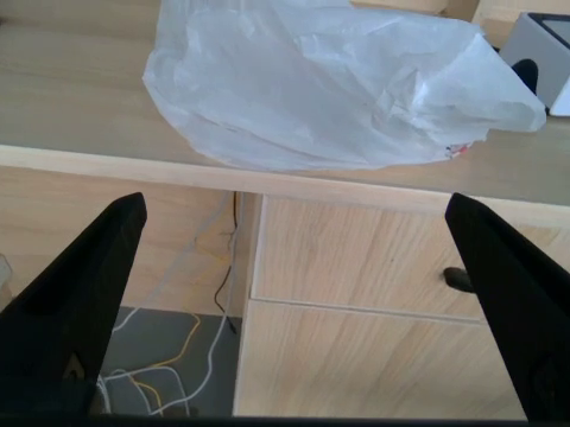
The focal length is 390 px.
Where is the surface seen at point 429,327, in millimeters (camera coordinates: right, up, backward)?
(152, -121, -418)

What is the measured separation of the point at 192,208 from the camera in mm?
954

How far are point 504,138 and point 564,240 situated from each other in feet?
0.34

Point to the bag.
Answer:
[330,83]

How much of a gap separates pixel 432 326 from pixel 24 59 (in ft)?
1.61

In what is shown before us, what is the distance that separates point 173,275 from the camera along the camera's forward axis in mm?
1137

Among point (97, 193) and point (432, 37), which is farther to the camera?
point (97, 193)

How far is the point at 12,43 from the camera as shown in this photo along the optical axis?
16.10 inches

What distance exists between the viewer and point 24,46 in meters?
0.40

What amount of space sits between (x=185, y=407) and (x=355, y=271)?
933 millimetres

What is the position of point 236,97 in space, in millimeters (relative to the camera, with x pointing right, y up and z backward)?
(-26, 64, -218)

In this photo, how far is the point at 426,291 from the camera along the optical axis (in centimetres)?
37.5

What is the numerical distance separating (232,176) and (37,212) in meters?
0.94

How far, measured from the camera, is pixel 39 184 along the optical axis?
92.3 cm

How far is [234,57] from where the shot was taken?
0.692 feet

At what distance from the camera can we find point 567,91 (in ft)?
1.23

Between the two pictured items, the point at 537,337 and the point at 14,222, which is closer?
the point at 537,337

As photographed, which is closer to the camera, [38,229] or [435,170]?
[435,170]
